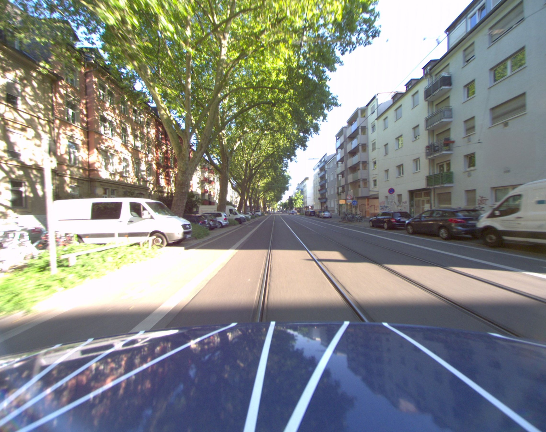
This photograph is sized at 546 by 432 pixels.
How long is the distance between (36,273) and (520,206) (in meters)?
14.9

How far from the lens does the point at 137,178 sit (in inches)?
1024

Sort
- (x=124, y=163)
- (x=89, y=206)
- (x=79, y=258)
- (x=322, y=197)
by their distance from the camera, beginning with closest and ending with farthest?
1. (x=79, y=258)
2. (x=89, y=206)
3. (x=124, y=163)
4. (x=322, y=197)

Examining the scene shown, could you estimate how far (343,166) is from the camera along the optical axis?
42743 millimetres

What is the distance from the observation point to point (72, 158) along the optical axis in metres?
18.6

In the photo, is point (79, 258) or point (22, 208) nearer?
point (79, 258)

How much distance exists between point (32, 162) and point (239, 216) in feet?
60.1

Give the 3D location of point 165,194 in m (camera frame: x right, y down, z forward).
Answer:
(-16.76, -3.42, 33.95)

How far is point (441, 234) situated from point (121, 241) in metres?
15.2

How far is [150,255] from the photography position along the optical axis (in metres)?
7.86

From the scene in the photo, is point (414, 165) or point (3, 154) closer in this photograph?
point (3, 154)

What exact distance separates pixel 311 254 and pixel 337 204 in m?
48.0

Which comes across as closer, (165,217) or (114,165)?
(165,217)

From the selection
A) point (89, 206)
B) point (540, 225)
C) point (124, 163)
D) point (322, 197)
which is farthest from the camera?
point (322, 197)

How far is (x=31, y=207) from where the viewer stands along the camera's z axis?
15338mm

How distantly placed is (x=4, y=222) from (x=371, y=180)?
37.9 m

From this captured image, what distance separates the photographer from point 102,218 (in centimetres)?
943

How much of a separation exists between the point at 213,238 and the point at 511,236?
14.1 meters

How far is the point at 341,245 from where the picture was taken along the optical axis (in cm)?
1004

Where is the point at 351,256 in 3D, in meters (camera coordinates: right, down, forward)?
(2.80, 1.43, 7.81)

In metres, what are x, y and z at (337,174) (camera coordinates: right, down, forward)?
(13.88, -8.89, 47.11)

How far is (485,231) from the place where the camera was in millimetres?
8794

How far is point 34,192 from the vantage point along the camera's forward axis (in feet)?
51.0
